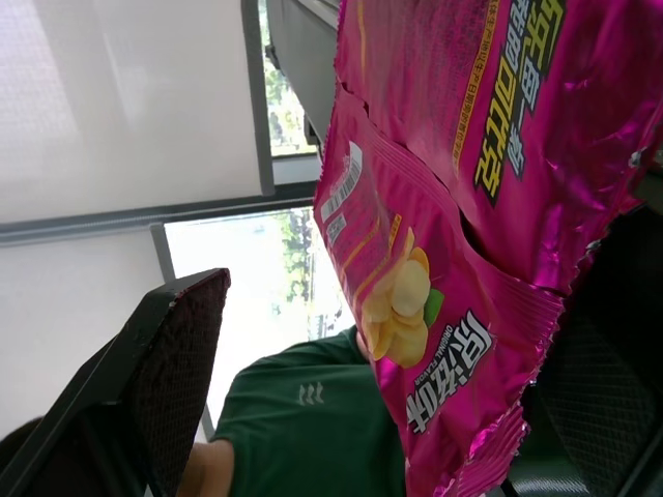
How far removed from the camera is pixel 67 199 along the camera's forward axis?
0.811m

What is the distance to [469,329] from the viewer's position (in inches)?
3.18

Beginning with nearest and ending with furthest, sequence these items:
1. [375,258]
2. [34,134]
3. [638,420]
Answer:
[638,420] < [375,258] < [34,134]

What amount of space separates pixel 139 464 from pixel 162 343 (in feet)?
0.061

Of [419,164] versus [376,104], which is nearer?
[419,164]

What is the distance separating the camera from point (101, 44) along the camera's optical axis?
0.699 meters

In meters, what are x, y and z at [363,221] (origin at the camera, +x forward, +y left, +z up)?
(0.169, -0.013, 0.012)

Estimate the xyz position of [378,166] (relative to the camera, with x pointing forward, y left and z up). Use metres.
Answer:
(0.157, -0.018, 0.032)

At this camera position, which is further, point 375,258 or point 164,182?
point 164,182

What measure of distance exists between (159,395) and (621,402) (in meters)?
0.074

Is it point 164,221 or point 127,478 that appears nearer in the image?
point 127,478

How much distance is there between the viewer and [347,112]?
0.649 feet

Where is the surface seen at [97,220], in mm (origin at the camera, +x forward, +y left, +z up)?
(834, 476, 62)

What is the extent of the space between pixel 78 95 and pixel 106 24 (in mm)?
135

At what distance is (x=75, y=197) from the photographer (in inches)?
31.95

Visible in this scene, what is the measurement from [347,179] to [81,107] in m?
0.748

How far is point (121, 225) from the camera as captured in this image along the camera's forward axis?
2.772 ft

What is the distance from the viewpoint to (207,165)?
33.14 inches

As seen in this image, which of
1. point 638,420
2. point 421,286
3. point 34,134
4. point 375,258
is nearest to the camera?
point 638,420

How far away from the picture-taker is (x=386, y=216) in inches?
5.62

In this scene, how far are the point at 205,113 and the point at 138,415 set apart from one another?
2.673ft

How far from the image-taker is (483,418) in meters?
0.073

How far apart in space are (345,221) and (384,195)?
42 millimetres
